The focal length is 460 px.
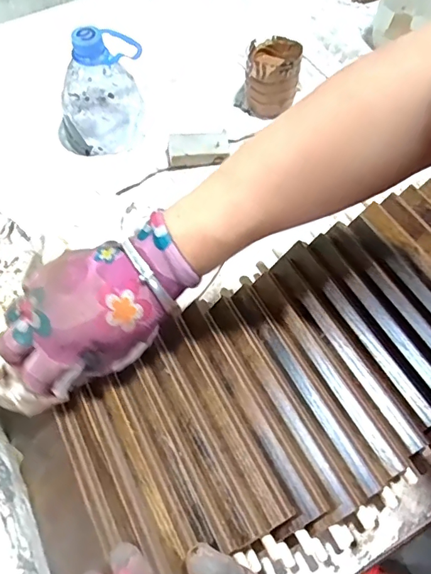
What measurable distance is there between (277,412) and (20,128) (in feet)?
1.597

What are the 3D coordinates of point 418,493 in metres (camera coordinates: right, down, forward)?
(0.155, 0.158, 0.352)

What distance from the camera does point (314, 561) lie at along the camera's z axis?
0.332 metres

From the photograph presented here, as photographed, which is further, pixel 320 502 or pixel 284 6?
pixel 284 6

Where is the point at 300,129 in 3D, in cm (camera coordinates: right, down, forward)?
(5.2, -9.6, 28.1)

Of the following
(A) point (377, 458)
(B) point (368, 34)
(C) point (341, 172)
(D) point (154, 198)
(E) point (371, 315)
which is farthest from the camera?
(B) point (368, 34)

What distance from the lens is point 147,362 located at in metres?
0.367

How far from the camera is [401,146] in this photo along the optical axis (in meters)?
0.268

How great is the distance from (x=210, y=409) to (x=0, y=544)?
0.155 metres

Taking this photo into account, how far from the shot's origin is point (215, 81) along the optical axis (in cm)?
63.4

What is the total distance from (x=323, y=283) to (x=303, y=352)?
6.9 centimetres

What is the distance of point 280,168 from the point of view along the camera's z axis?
28.7cm

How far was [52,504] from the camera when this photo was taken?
0.336 metres

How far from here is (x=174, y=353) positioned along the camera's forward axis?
37.1cm

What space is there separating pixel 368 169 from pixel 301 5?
1.998ft

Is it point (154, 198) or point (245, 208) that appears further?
point (154, 198)

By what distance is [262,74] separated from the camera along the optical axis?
0.538m

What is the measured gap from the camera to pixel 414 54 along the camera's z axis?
255 millimetres

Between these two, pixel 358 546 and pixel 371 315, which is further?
pixel 371 315

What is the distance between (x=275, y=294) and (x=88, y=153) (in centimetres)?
31.0

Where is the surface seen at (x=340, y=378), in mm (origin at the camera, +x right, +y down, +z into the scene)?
(97, 71, 357)

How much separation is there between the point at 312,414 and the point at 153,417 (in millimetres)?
118

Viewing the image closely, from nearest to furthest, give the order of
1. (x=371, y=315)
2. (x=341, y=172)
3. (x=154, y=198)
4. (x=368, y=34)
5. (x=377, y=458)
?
1. (x=341, y=172)
2. (x=377, y=458)
3. (x=371, y=315)
4. (x=154, y=198)
5. (x=368, y=34)
